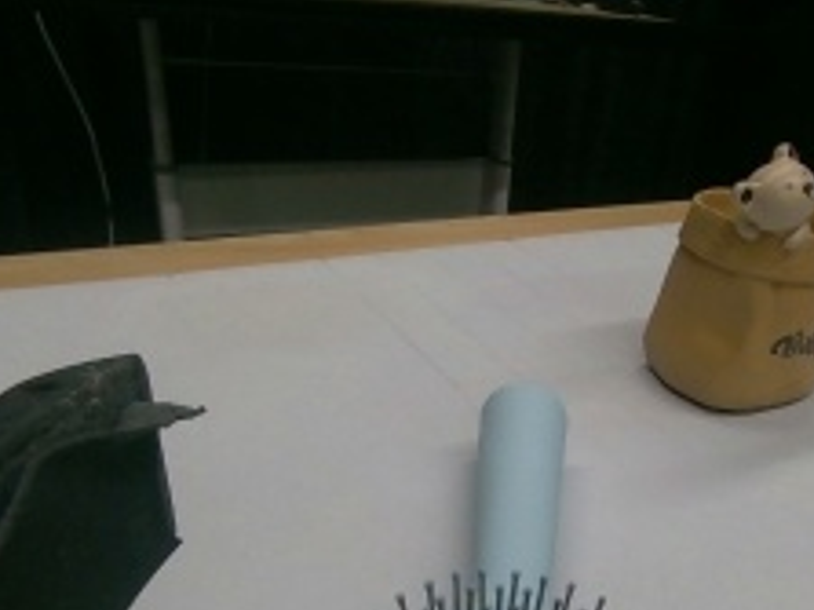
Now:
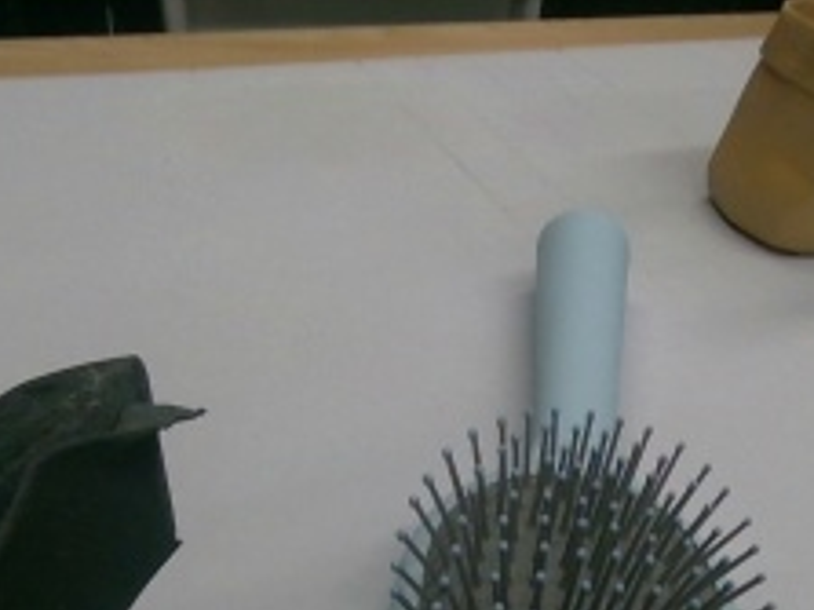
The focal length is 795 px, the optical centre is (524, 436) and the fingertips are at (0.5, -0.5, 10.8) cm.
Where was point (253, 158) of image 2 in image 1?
[220, 350]
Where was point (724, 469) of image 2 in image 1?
out of view
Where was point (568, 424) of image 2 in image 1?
[493, 584]
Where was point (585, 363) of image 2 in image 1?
[524, 525]
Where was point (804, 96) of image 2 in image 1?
[720, 273]
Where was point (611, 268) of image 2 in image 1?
[549, 435]
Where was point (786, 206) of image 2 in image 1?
[715, 369]
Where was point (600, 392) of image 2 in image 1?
[538, 551]
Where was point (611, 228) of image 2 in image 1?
[548, 398]
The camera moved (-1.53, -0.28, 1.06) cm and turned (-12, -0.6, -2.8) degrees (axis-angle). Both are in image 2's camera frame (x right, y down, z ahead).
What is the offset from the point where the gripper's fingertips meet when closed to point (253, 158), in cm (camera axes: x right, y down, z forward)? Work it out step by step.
Match in image 1: (220, 350)
Lens distortion: small
Corrected for the turn = (220, 350) rotated by (12, 0.6, 2.8) degrees = (224, 160)
Parallax in x = 224 - 253 = -29 px
Pixels from centre = 224 - 524 = -300 px
Depth = (focal length * move right - pixels from centre * move ahead) / parallax = (795 * (-1.53) - (-300) * 1.06) / (-29) = (-1216.35 - (-318)) / (-29) = -898.35 / (-29) = 31.0 cm
Right of the camera = (x - centre x) * depth / focal length = (253 - 524) * 31.0 / 795 = -10.6 cm
Down from the camera = (y - centre y) * depth / focal length = (158 - 436) * 31.0 / 795 = -10.8 cm
From the fingertips = (right, down, depth) - fingertips = (-10.6, -10.8, 31.0) - (0.5, -0.5, 10.8) = (-11.1, -10.3, 20.2) cm
Would closing now pinch that exact spot? no
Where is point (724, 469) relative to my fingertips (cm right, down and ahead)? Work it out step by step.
Match in image 1: out of view, so can't triangulate
Depth by eye ~ 22.0 cm
Right of the camera = (x - centre x) * depth / focal length = (724 - 524) * 22.0 / 795 = 5.5 cm
Down from the camera = (y - centre y) * depth / focal length = (469 - 436) * 22.0 / 795 = 0.9 cm
From the fingertips = (right, down, depth) - fingertips = (5.5, 0.9, 22.0) - (0.5, -0.5, 10.8) = (5.0, 1.4, 11.2) cm
Would closing now pinch that exact spot? no
